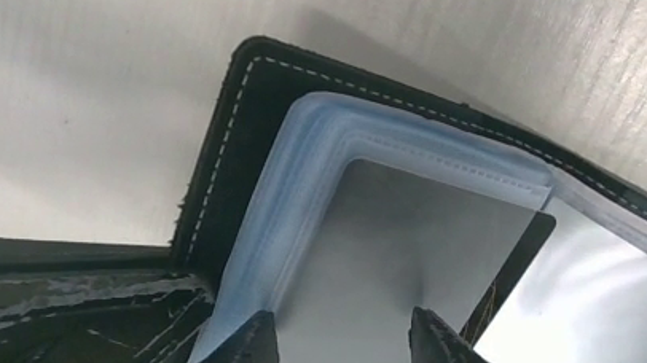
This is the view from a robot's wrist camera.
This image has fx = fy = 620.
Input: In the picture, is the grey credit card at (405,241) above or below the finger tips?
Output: above
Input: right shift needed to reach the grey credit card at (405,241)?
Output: yep
